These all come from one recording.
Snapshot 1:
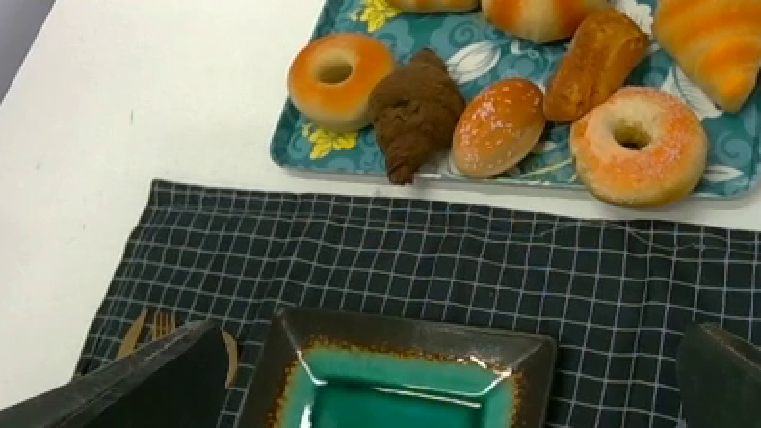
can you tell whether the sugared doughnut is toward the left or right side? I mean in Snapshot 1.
Right
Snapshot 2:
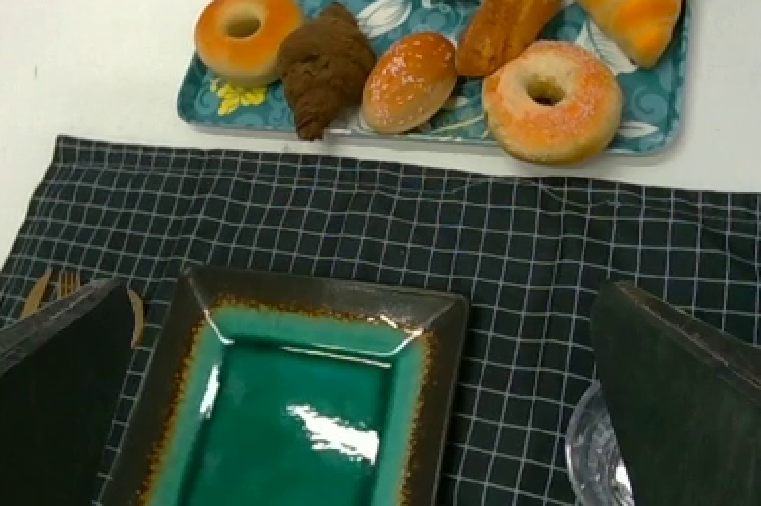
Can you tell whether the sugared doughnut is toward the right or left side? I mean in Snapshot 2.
Right
